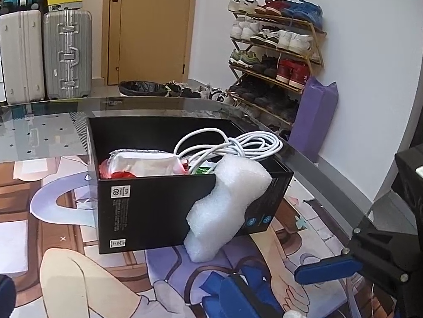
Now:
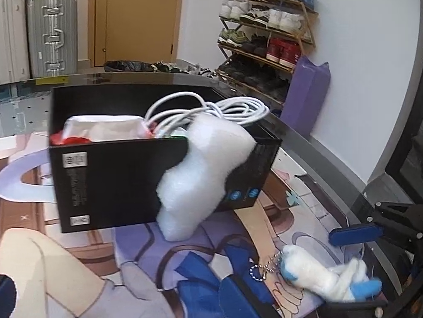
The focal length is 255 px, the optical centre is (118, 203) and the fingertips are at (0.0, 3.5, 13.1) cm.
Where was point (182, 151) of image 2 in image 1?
[210, 186]
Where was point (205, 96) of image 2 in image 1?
[226, 130]
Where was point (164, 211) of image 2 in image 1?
[192, 237]
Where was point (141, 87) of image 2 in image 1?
[166, 120]
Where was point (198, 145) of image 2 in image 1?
[224, 181]
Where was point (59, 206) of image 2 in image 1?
[100, 230]
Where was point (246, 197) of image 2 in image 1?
[260, 223]
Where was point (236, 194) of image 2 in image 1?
[252, 220]
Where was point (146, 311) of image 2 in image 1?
out of view
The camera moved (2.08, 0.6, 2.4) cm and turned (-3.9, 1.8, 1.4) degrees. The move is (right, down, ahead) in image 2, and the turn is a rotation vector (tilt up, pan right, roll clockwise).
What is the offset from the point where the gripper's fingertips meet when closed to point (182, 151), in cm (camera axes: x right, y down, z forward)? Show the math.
In image 1: (210, 186)
Lens distortion: too large to triangulate
Estimated depth ≈ 15.8 cm
Right of the camera ≈ 4.1 cm
Down from the camera ≈ -3.3 cm
Offset = (right, down, depth) − fingertips = (4.1, -3.3, 15.8) − (0.0, 3.5, 13.1) = (4.1, -6.8, 2.7) cm
Would the fingertips close on that exact spot? no
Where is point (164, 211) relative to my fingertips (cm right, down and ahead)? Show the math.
In image 1: (192, 237)
Lens distortion: small
Corrected for the turn = (192, 237) rotated by (3.9, -1.8, -1.4) degrees = (184, 218)
Disparity in x = 184 − 164 = 20 px
Pixels from centre = 184 − 118 = 66 px
Depth = (focal length × move right − pixels from centre × move ahead) ÷ disparity = (255 × 2.08 − 66 × 2.4) ÷ 20 = (530.4 − 158.4) ÷ 20 = 372 ÷ 20 = 18.6 cm
Right of the camera = (x − centre x) × depth ÷ focal length = (164 − 118) × 18.6 ÷ 255 = 3.4 cm
Down from the camera = (y − centre y) × depth ÷ focal length = (211 − 203) × 18.6 ÷ 255 = 0.6 cm
Offset = (right, down, depth) − fingertips = (3.4, 0.6, 18.6) − (0.0, 3.5, 13.1) = (3.4, -2.9, 5.5) cm
Would the fingertips close on that exact spot? no
